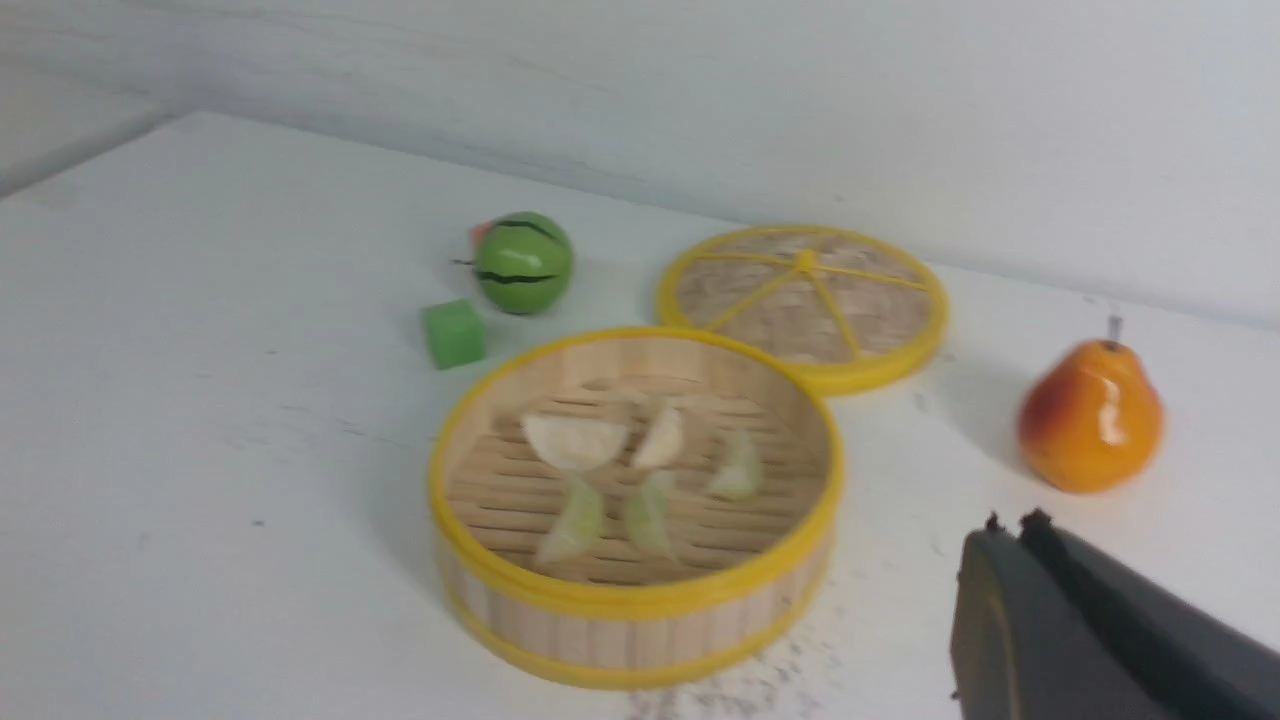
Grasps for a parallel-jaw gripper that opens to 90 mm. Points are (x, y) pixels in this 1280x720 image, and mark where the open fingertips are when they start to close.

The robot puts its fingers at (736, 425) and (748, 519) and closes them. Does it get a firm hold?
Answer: Yes

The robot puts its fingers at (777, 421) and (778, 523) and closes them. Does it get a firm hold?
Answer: No

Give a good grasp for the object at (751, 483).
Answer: [[693, 468], [776, 470]]

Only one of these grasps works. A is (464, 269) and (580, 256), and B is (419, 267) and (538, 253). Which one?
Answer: A

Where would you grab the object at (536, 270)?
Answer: [[463, 271], [582, 258]]

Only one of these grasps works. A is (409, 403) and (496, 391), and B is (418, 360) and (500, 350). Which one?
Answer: B

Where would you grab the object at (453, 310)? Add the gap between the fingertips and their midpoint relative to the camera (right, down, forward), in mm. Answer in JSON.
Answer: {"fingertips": [[416, 359], [495, 337]], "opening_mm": 60, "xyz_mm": [-148, -21, 664]}

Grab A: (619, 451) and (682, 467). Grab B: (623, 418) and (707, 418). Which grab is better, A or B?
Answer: B

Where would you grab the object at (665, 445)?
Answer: [[633, 430], [698, 444]]

